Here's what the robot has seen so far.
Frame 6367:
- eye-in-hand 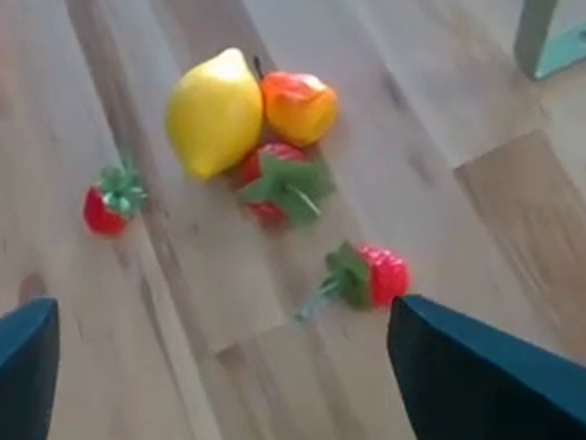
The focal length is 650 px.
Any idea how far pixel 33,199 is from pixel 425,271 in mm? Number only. 191
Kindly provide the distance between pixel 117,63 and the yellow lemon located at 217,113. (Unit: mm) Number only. 91
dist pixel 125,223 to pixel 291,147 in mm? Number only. 84
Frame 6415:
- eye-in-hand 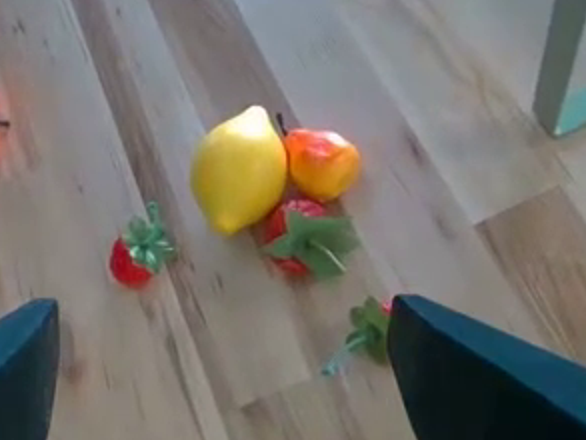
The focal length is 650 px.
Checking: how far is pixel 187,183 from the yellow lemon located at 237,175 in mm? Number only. 51
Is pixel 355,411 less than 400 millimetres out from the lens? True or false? true
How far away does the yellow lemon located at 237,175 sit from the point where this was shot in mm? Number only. 282
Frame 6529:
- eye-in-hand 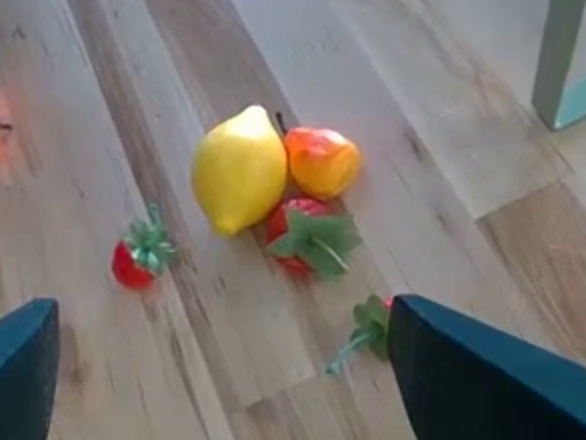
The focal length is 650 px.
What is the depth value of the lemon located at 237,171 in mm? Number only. 282
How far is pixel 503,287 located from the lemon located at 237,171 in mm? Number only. 118
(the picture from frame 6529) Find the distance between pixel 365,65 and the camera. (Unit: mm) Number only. 327
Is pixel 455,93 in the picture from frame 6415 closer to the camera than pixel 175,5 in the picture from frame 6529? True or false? true
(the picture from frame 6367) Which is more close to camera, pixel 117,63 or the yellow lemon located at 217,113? yellow lemon located at 217,113
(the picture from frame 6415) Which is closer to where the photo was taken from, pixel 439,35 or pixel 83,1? pixel 439,35
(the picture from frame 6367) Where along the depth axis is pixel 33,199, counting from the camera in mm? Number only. 314
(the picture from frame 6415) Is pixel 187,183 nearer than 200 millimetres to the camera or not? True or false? false
